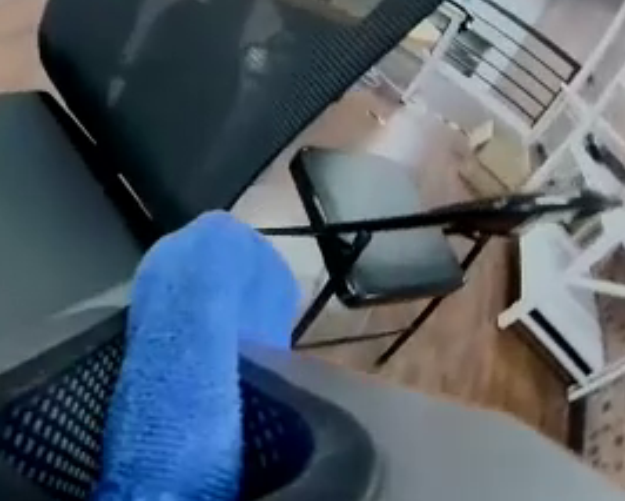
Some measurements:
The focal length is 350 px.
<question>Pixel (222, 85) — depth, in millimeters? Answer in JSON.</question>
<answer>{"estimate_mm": 298}</answer>
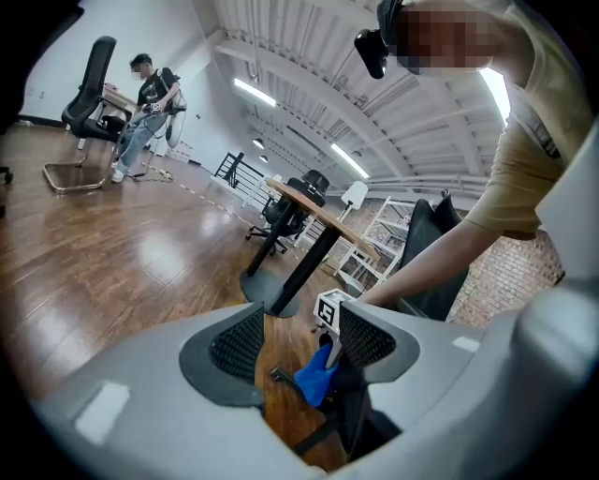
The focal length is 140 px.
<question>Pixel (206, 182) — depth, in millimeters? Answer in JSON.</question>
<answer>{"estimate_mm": 3134}</answer>
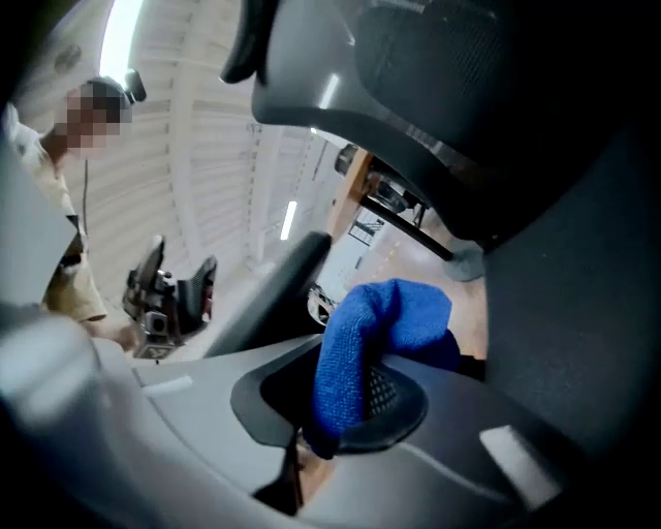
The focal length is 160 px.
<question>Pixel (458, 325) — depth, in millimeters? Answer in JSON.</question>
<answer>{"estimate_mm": 589}</answer>
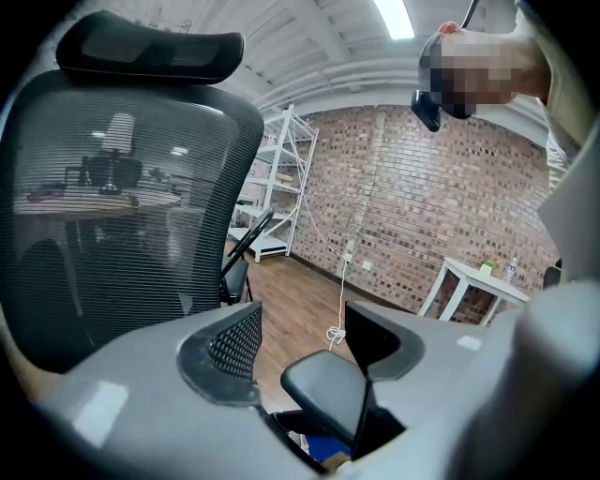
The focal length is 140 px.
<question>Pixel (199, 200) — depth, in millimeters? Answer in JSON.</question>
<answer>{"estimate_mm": 179}</answer>
